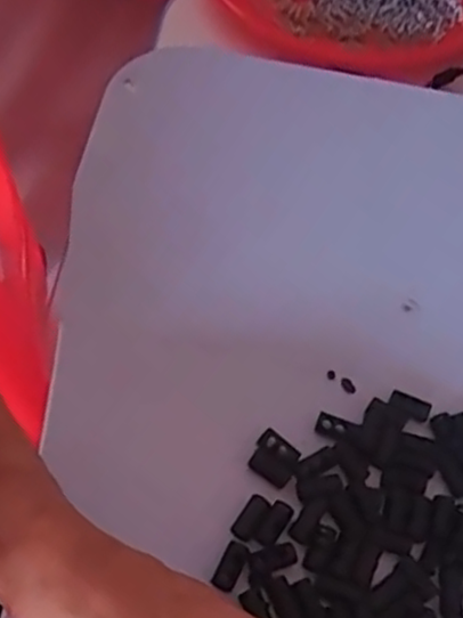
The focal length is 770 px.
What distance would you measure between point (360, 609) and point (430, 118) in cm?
29.0

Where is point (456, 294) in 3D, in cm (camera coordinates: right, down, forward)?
(14.3, -0.8, 50.1)

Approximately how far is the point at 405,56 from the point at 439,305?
0.694 feet

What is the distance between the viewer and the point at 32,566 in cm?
22.7

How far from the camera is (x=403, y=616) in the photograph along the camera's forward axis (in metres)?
0.29

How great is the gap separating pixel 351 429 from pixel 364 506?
3.4 centimetres

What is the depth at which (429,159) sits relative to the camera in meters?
0.47

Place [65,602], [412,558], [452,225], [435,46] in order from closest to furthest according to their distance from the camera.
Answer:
[65,602] → [412,558] → [452,225] → [435,46]

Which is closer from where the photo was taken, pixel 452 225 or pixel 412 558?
pixel 412 558

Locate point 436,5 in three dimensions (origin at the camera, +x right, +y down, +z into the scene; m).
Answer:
(0.162, -0.239, 0.642)

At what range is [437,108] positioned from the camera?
45.7 cm

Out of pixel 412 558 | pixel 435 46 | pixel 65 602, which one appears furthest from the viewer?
pixel 435 46

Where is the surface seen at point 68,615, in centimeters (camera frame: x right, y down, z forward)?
(-4.6, 8.7, 21.1)

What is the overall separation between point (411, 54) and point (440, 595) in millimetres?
439

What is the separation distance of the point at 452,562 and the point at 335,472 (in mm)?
57

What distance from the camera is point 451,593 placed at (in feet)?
0.96

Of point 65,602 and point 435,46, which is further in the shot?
point 435,46

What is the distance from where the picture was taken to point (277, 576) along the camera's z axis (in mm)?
292

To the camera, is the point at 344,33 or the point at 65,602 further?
the point at 344,33

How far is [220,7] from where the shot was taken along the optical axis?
61.8 cm

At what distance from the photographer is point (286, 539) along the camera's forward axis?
0.30 meters

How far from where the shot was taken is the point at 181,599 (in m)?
0.22
